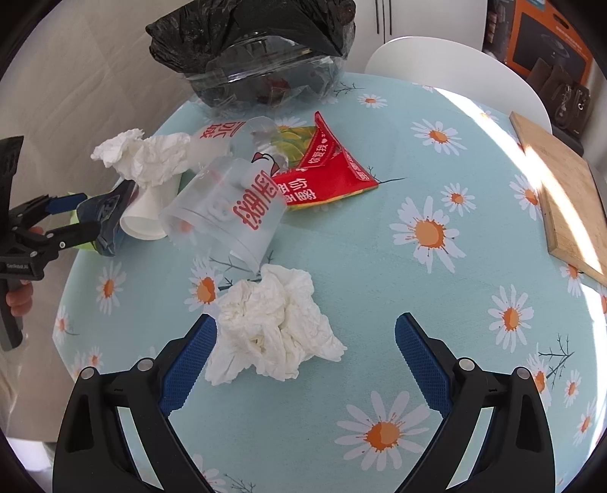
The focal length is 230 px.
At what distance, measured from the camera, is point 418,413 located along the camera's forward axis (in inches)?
4.53

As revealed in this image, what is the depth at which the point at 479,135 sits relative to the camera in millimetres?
204

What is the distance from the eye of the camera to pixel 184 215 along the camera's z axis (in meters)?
0.115

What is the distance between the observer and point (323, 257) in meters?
0.173

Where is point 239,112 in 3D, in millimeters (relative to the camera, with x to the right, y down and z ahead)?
(-80, -178, 251)

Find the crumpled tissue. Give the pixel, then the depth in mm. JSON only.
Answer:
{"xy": [273, 334], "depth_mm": 120}

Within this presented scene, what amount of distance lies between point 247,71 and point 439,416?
13.38 inches

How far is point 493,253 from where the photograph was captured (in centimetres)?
14.8

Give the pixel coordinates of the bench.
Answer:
(436, 55)

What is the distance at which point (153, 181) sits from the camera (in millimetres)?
168

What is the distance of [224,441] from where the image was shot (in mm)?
125

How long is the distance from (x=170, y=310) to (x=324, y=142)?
0.214m

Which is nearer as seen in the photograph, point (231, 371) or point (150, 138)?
point (231, 371)

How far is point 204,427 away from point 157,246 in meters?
0.177

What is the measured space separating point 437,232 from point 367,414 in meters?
0.146

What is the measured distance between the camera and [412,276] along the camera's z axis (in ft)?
0.511

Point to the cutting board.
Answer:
(562,197)

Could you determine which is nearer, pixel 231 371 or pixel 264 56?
pixel 231 371

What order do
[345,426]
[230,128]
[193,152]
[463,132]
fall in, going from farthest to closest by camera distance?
[463,132] > [193,152] > [230,128] > [345,426]

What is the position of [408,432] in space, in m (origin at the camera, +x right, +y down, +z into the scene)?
(0.072, 0.122, 0.110)
